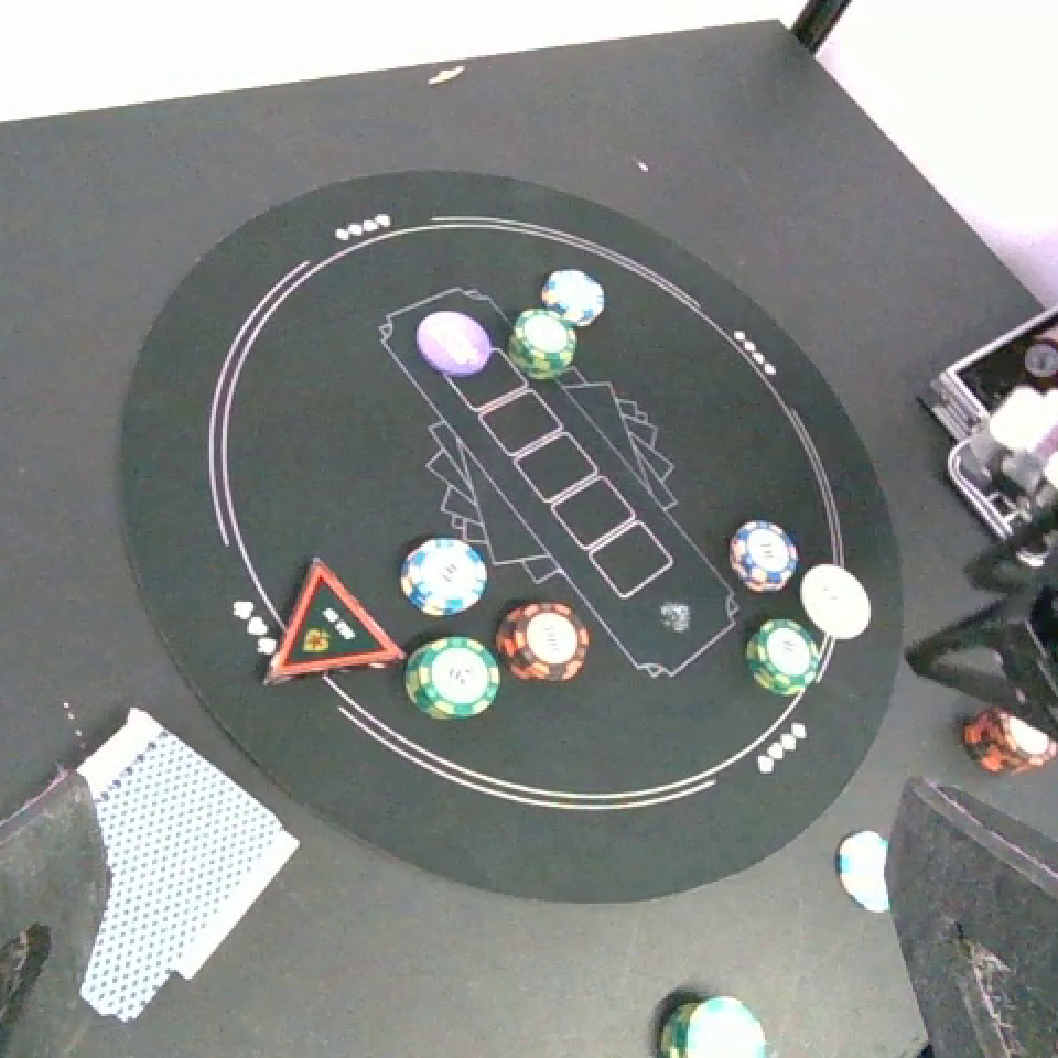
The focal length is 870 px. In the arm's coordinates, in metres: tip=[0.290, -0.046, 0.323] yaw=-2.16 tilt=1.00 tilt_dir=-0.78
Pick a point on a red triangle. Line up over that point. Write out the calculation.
Red triangle: at (333, 633)
Where the gripper would land: (276, 978)
Gap right in the image ≈ 0.007 m
Gap up in the image ≈ 0.150 m
Image right, in the arm's axes = (cos(yaw), sin(yaw)) = (cos(-2.16), sin(-2.16)) = (-0.556, -0.831)
Image up, in the arm's axes = (-sin(yaw), cos(yaw)) = (0.831, -0.556)
Move = gap right · image right + gap up · image up = 0.007 · (-0.556, -0.831) + 0.150 · (0.831, -0.556) = (0.121, -0.089) m
Goal = tip + move = (0.290, -0.046) + (0.121, -0.089) = (0.411, -0.135) m
Distance to move = √(0.121² + (-0.089)²) = 0.150 m
Lined up before moving (within 0.02 m)? 0.150 ≥ 0.02, so no
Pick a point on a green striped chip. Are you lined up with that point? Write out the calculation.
Green striped chip: at (450, 673)
Where the gripper would land: (276, 978)
Gap right in the image ≈ 0.064 m
Gap up in the image ≈ 0.135 m
Image right, in the arm's axes = (cos(yaw), sin(yaw)) = (cos(-2.16), sin(-2.16)) = (-0.556, -0.831)
Image up, in the arm's axes = (-sin(yaw), cos(yaw)) = (0.831, -0.556)
Move = gap right · image right + gap up · image up = 0.064 · (-0.556, -0.831) + 0.135 · (0.831, -0.556) = (0.077, -0.128) m
Goal = tip + move = (0.290, -0.046) + (0.077, -0.128) = (0.367, -0.174) m
Distance to move = √(0.077² + (-0.128)²) = 0.149 m
Lined up (within 0.02 m)? 0.149 ≥ 0.02, so no
